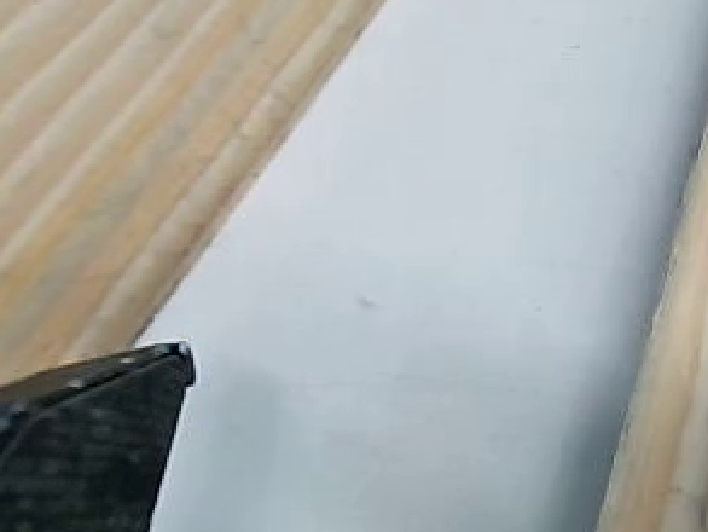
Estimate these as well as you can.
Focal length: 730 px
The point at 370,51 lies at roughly 6.2 inches from the camera.
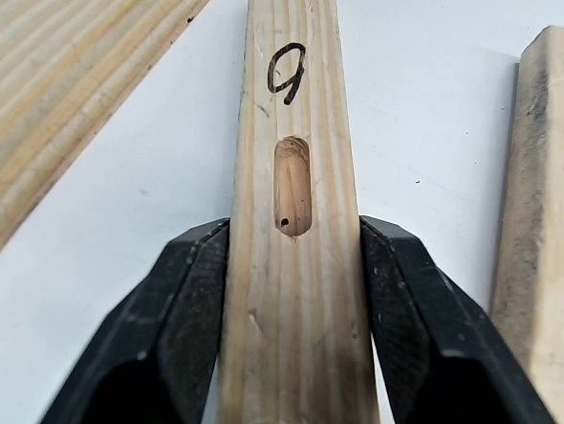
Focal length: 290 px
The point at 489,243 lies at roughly 3.9 inches from the camera.
